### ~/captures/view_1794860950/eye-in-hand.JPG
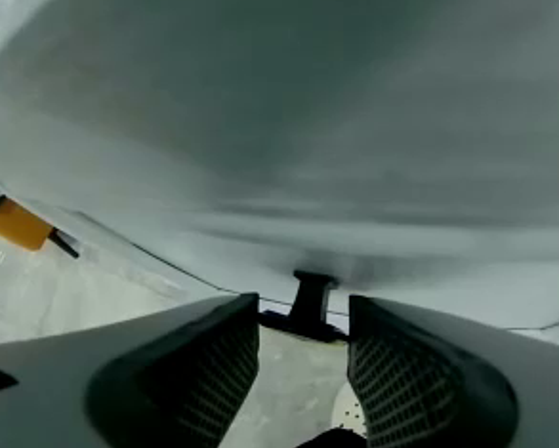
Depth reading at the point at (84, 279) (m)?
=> Approximately 0.967 metres
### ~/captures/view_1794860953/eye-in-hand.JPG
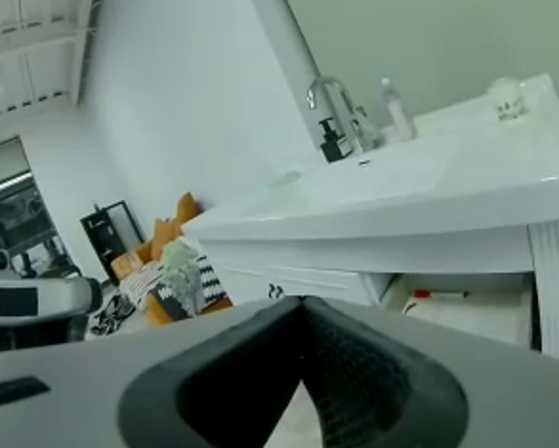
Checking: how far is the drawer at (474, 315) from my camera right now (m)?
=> Approximately 0.433 metres
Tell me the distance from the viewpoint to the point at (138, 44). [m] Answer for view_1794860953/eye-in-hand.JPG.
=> Approximately 1.592 metres
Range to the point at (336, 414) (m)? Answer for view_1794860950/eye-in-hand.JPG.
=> Approximately 0.490 metres
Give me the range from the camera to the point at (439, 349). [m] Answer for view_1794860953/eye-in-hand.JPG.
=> Approximately 0.073 metres
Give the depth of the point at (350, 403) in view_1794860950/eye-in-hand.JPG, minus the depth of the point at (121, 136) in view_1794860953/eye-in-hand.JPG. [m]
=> -2.132 metres
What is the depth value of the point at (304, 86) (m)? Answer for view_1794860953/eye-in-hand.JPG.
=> Approximately 0.992 metres
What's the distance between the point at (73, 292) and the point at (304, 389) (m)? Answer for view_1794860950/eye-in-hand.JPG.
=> Approximately 0.905 metres
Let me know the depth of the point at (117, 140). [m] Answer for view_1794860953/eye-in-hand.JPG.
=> Approximately 2.767 metres
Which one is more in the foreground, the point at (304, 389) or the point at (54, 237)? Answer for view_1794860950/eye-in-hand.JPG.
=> The point at (304, 389)
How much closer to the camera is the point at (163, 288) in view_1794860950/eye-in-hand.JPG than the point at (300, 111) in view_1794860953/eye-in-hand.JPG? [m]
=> 0.162 metres
